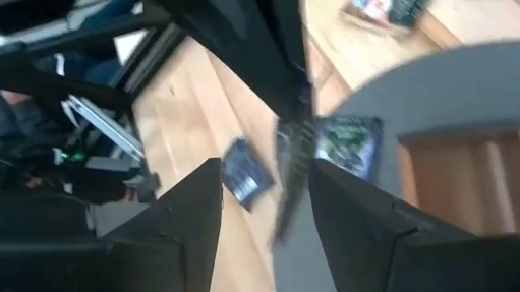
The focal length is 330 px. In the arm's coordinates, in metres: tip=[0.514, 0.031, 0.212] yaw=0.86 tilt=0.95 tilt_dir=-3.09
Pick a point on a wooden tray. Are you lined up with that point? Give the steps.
Wooden tray: pixel (476, 175)
Going straight down, the gripper lands at: (427, 191)
Offset right in the picture ≈ 0.027 m
Offset up in the picture ≈ 0.011 m
Picture right, in the arm's axes = (cos(yaw), sin(yaw)) = (cos(0.86), sin(0.86)) = (0.652, 0.758)
Picture up, in the arm's axes = (-sin(yaw), cos(yaw)) = (-0.758, 0.652)
Move = offset right × picture right + offset up × picture up = 0.027 × (0.652, 0.758) + 0.011 × (-0.758, 0.652) = (0.009, 0.028) m
Target = tip + move = (0.514, 0.031) + (0.009, 0.028) = (0.523, 0.059) m
Length of the move = √(0.009² + 0.028²) = 0.029 m
Lined up (within 0.02 m)? 0.029 ≥ 0.02, so no
